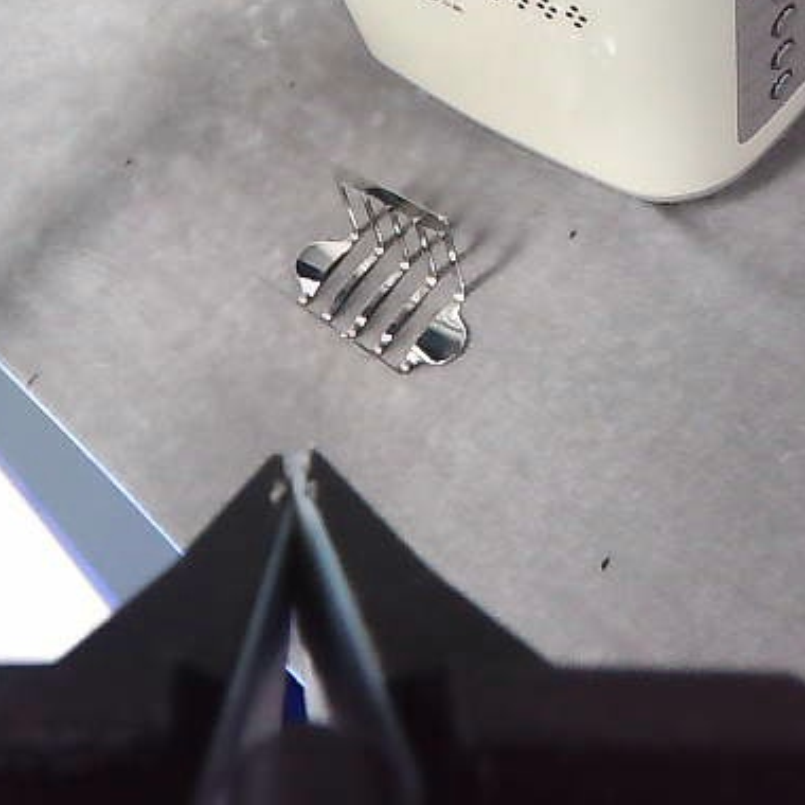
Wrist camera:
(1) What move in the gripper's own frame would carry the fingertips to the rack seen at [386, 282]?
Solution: Right by 49 mm, down by 110 mm, forward by 381 mm.
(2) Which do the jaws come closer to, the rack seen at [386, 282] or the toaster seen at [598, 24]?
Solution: The toaster.
